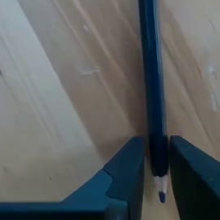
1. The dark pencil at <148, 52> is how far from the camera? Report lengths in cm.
around 10.0 cm
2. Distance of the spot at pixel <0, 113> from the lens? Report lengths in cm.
around 11.0 cm
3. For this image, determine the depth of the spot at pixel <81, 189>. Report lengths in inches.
around 2.6 in
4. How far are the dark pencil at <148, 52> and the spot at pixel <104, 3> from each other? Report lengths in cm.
around 2.7 cm
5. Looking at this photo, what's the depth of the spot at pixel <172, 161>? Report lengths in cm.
around 9.6 cm
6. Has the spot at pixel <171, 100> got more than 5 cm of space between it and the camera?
yep
